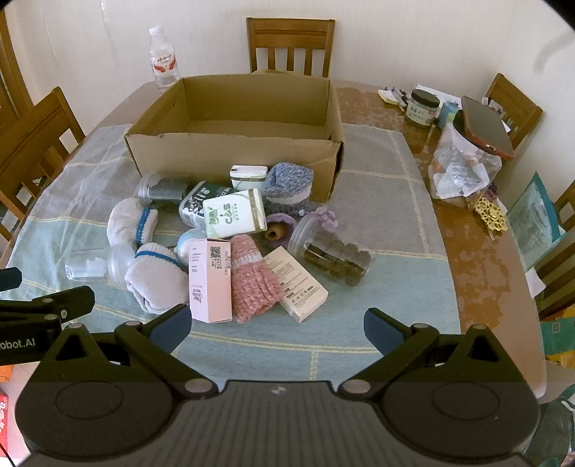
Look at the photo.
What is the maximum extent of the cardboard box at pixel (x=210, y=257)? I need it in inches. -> ~3.1 inches
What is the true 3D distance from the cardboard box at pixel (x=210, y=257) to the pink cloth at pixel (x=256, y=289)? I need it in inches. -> ~2.1 inches
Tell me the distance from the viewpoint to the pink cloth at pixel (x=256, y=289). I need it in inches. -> ~9.8 inches
